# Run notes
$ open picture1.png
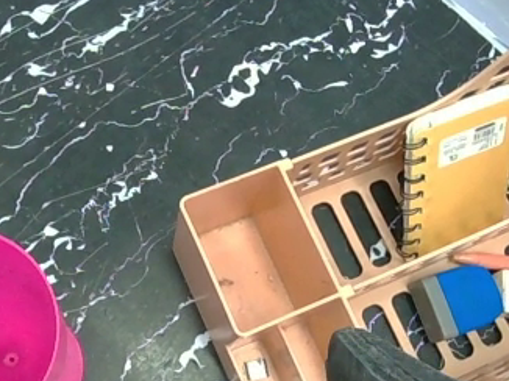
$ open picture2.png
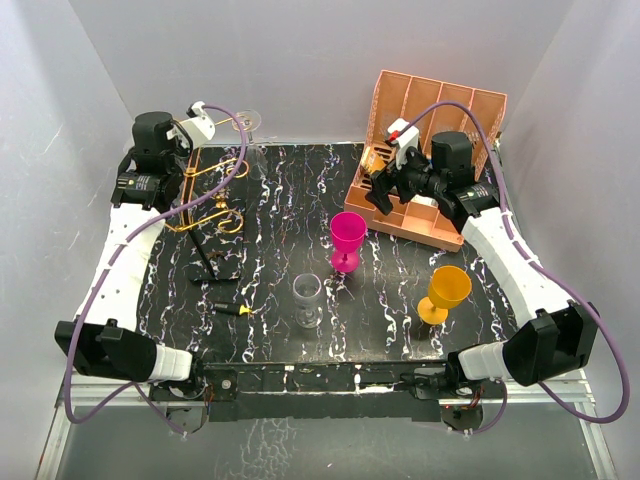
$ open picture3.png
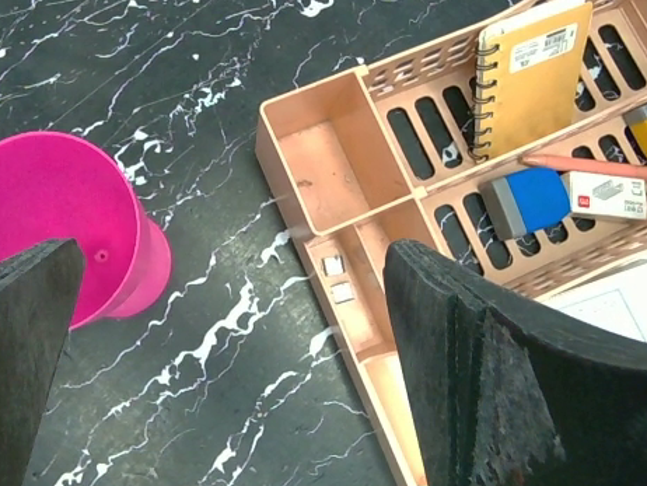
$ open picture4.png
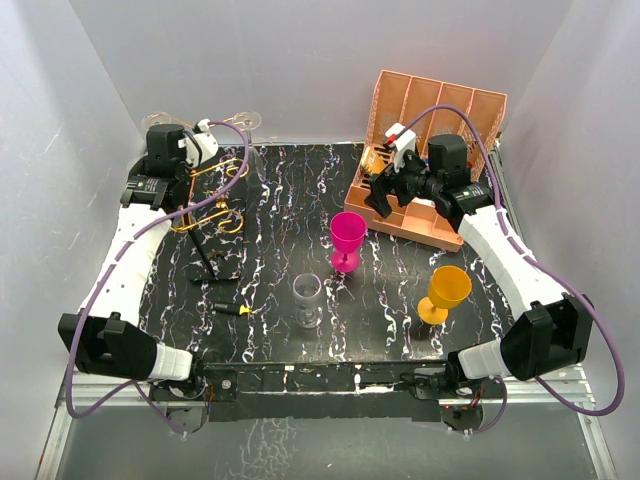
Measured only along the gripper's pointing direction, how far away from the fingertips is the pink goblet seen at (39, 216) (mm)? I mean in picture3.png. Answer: About 92 millimeters
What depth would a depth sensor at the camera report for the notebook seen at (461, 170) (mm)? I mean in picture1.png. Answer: About 390 millimeters
